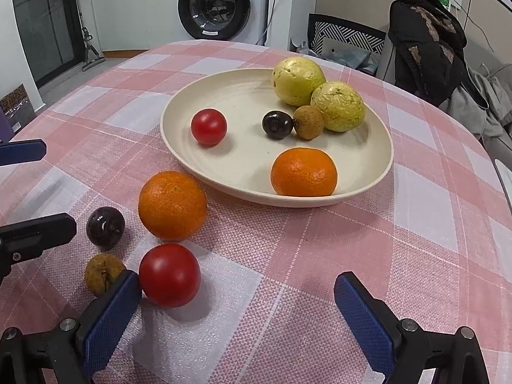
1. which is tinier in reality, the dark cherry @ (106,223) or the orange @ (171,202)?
dark cherry
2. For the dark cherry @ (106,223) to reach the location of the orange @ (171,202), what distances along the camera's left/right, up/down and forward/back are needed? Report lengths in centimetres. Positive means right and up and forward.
4.3, 1.2, -0.6
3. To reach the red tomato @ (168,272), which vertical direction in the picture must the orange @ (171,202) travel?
down
